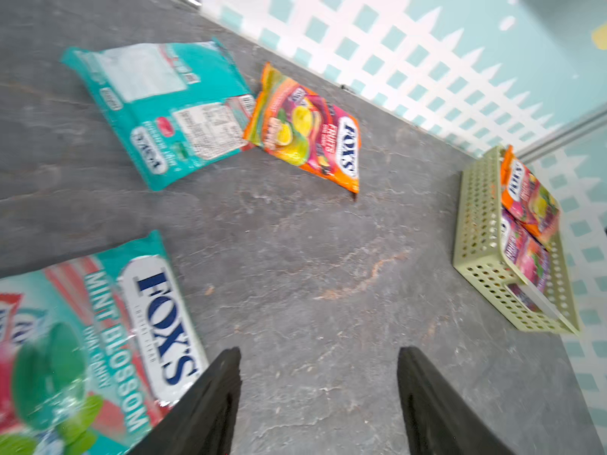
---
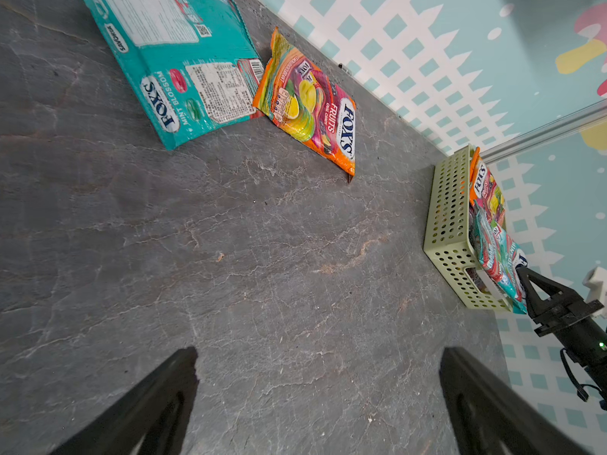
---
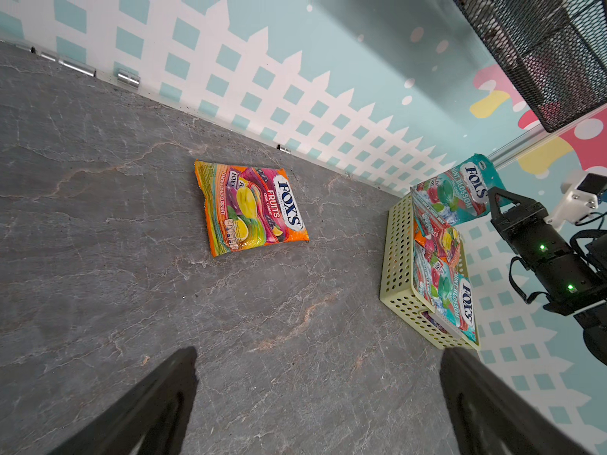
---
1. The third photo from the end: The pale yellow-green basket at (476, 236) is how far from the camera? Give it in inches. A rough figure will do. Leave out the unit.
16
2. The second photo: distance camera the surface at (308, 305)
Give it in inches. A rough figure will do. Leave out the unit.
11
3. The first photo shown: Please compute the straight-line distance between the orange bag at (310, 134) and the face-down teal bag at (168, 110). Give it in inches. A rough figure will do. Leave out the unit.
6
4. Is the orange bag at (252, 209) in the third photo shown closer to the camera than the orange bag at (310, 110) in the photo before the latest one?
No.
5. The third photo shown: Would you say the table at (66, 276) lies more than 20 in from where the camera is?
No.
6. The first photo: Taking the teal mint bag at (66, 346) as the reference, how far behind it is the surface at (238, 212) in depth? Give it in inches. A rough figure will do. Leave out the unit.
4
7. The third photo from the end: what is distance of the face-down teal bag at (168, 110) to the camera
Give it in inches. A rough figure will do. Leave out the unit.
10
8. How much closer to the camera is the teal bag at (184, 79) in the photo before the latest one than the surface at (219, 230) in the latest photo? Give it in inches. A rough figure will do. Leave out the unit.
5
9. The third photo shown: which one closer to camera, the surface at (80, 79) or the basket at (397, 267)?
surface at (80, 79)
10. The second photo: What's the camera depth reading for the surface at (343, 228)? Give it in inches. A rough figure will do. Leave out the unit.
13
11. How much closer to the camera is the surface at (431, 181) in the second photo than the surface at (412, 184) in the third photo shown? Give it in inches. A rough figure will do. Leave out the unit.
8
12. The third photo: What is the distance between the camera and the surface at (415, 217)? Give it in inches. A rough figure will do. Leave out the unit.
22
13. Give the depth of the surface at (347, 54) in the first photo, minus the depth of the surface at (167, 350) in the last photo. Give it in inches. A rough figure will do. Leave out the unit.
6
